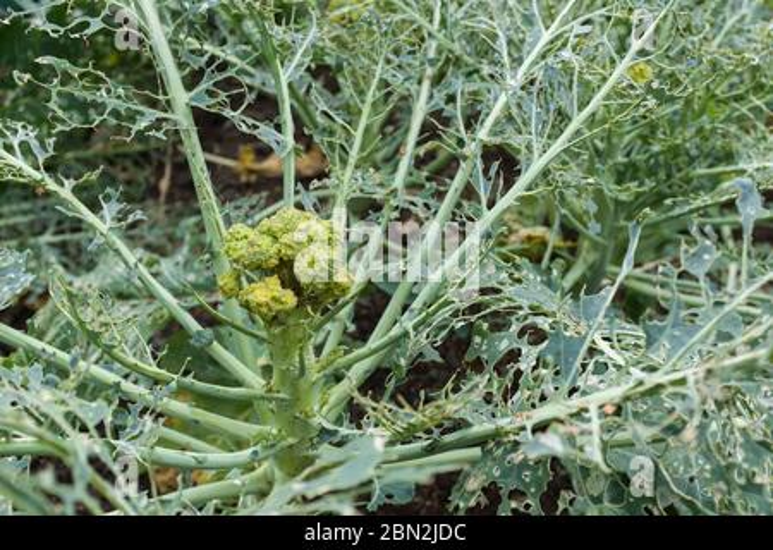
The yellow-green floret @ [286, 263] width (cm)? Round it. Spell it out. eight centimetres
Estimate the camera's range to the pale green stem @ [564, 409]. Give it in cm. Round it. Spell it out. ninety-seven centimetres
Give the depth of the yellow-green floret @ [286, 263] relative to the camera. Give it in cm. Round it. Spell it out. one hundred seven centimetres
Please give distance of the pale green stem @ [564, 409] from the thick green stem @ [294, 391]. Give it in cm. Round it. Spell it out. twenty-three centimetres
